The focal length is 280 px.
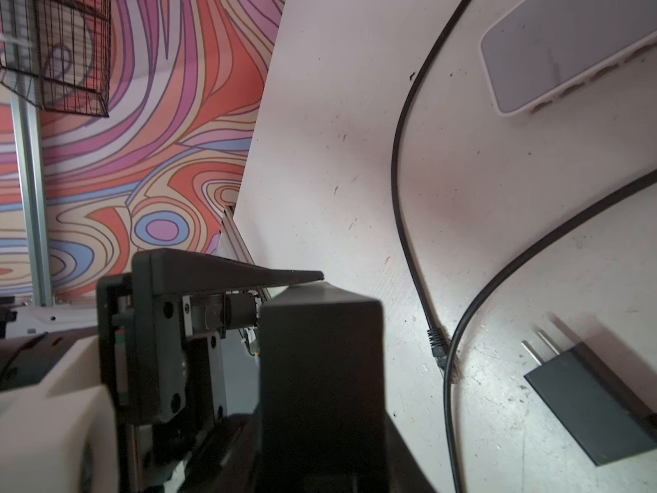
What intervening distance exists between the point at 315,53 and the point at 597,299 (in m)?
0.434

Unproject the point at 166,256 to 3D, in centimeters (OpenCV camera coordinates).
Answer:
(-6.4, 0.4, 10.5)

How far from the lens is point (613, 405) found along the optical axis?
0.500 ft

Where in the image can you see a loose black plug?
(438, 349)

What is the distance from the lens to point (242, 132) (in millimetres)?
644

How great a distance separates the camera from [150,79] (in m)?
0.507

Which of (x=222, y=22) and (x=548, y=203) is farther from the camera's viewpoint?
(x=222, y=22)

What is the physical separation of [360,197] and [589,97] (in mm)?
202

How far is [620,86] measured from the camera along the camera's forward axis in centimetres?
17.3

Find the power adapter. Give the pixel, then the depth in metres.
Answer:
(593, 406), 0.158 metres

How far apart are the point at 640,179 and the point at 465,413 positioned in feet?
0.620

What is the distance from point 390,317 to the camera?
0.974 feet

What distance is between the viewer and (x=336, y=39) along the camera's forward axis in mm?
383

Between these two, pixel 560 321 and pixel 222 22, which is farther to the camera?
pixel 222 22

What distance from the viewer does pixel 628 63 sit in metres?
0.171

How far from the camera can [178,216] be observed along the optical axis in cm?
67.4

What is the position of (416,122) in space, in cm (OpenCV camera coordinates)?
(8.7, -11.6, 28.0)

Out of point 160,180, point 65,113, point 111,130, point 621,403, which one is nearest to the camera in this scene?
point 621,403

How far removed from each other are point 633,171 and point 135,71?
0.673m
